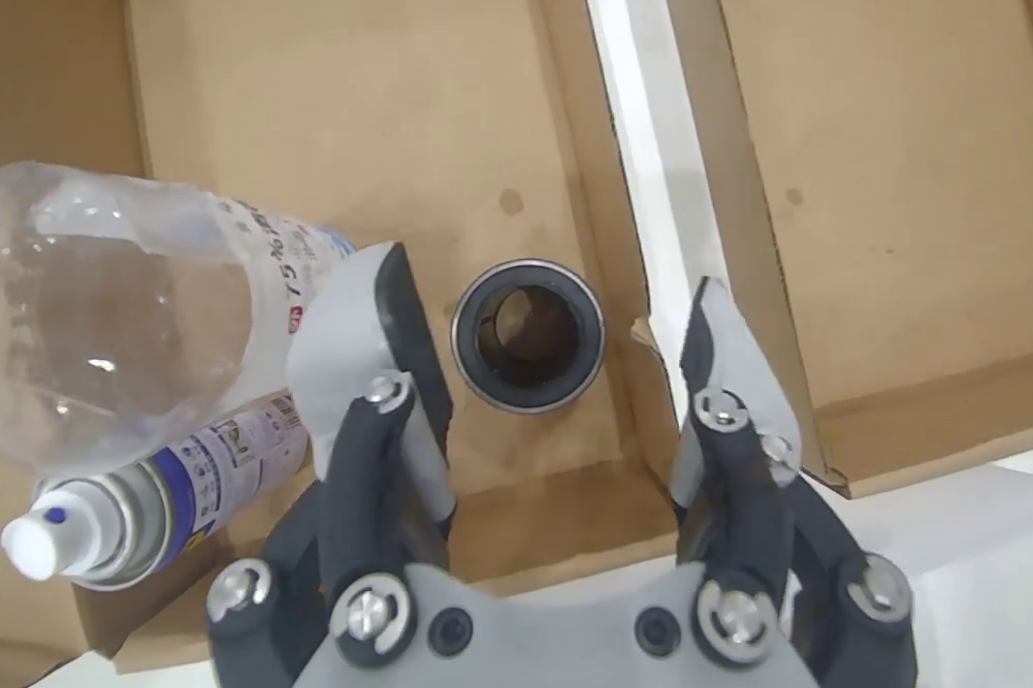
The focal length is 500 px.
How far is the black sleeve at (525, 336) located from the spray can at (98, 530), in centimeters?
15.7 cm
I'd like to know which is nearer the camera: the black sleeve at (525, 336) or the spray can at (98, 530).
the spray can
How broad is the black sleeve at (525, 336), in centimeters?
5.0 cm
